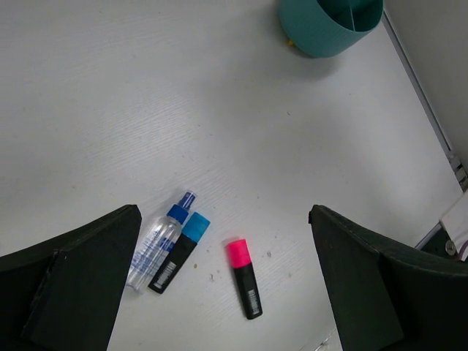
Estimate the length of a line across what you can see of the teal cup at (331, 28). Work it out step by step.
Physical size ≈ 13.7 cm
Edges: (283, 28), (374, 28)
Apparent size = 374 - 283 = 91 px
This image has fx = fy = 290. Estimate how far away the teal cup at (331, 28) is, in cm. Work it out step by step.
Distance = focal length × physical size / apparent size = 290 × 13.7 / 91 = 43.7 cm
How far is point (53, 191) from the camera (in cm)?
31.7
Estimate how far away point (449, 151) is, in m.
0.636
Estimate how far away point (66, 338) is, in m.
0.087
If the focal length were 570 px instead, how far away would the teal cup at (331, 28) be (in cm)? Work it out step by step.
Distance = focal length × physical size / apparent size = 570 × 13.7 / 91 = 85.8 cm
